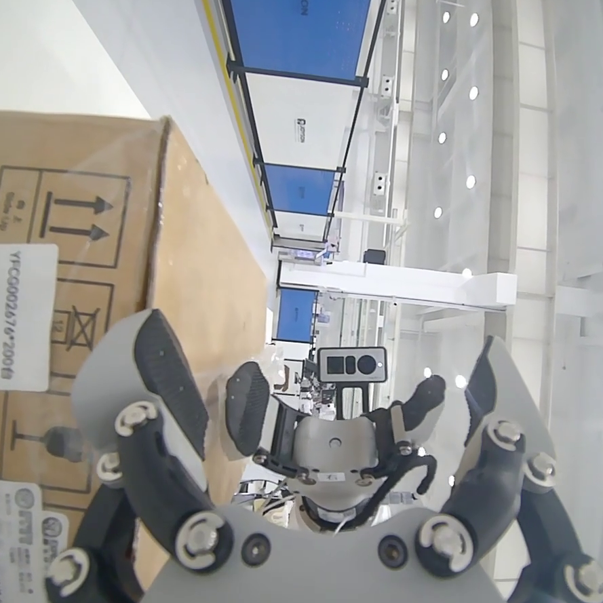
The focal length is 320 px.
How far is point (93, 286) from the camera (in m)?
0.107
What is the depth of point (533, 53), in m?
4.691
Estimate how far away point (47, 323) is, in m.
0.105
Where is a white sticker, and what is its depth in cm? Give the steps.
Location: (14, 278)
Edges: (7, 390), (18, 244)
Size in pixels = √((18 − 7)² + (390 − 244)²) = 146 px
True size ≈ 5.0 cm
Depth = focal length × true size ÷ size in pixels = 320 × 5.0 ÷ 146 = 11.0 cm
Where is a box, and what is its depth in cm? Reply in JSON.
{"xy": [74, 196], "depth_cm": 10.8}
